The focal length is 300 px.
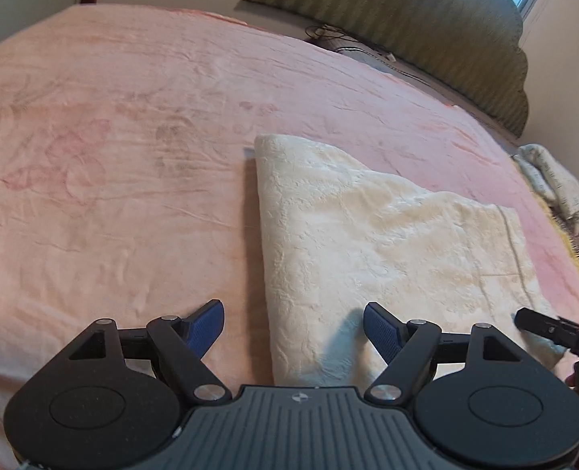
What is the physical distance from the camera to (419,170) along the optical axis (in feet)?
1.288

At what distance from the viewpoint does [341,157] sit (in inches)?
10.08

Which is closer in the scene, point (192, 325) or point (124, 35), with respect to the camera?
point (192, 325)

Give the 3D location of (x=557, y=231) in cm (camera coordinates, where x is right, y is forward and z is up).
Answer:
(76.6, 60.8, 1.1)

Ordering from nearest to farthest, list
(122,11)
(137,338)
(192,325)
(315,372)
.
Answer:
1. (137,338)
2. (192,325)
3. (315,372)
4. (122,11)

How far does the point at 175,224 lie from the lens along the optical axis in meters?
0.188

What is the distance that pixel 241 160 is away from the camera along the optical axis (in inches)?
10.02

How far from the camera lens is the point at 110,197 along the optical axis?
0.179 m

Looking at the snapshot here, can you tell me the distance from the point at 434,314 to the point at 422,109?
606 mm

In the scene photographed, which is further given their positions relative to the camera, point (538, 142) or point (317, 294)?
point (538, 142)

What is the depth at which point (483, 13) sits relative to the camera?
1.094 meters

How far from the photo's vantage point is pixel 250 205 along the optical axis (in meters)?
0.223

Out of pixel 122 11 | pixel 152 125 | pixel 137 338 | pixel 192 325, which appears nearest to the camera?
pixel 137 338

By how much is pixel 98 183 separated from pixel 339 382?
0.653 ft

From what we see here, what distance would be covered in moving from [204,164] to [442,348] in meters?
0.213

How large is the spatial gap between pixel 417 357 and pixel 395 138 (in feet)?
1.371

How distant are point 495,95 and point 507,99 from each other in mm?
139

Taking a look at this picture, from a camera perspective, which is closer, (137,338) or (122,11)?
(137,338)

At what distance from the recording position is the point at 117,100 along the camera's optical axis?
24.3 cm

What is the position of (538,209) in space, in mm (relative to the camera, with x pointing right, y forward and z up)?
(652, 591, 69)

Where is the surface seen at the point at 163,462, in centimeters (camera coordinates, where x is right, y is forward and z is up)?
(-2.3, 4.0, -4.1)

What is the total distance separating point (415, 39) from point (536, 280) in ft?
5.140

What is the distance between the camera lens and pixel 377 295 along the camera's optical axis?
0.574ft
